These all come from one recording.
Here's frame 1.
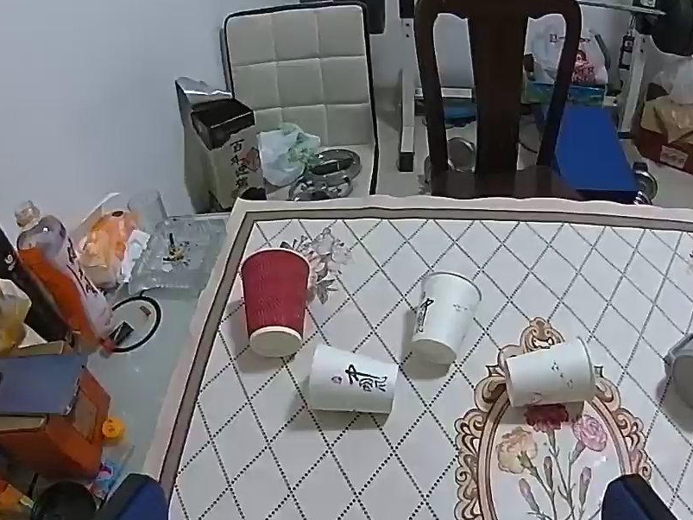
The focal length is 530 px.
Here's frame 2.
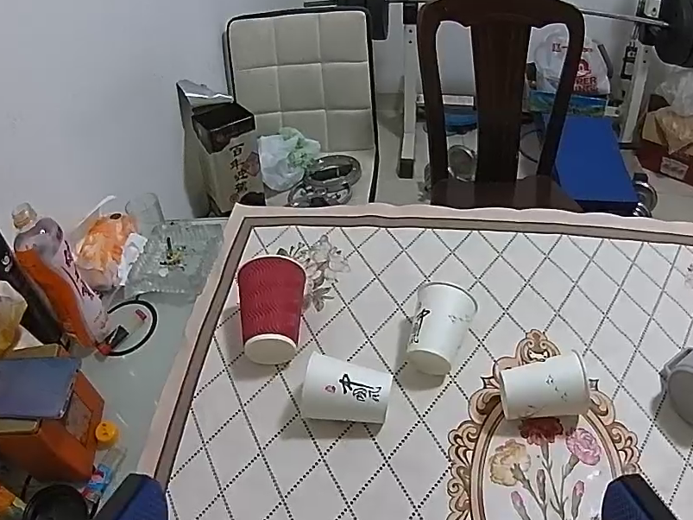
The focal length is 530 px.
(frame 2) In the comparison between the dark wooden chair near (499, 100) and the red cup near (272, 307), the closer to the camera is the red cup.
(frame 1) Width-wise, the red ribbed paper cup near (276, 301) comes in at eight centimetres.
